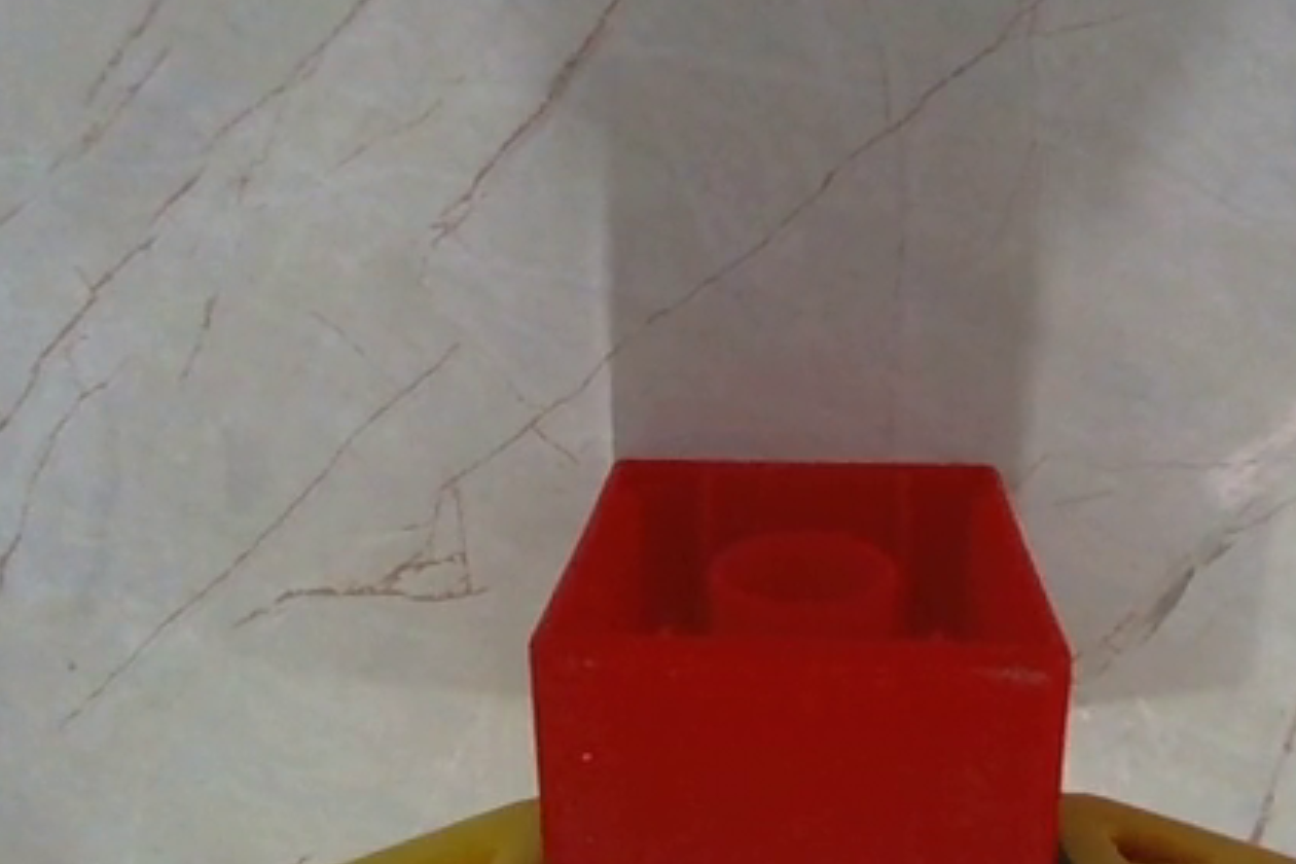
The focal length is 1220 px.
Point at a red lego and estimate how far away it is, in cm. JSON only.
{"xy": [803, 661], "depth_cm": 7.0}
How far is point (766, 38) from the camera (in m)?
0.090
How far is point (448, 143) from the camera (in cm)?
9.3
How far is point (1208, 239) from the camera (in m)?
0.094
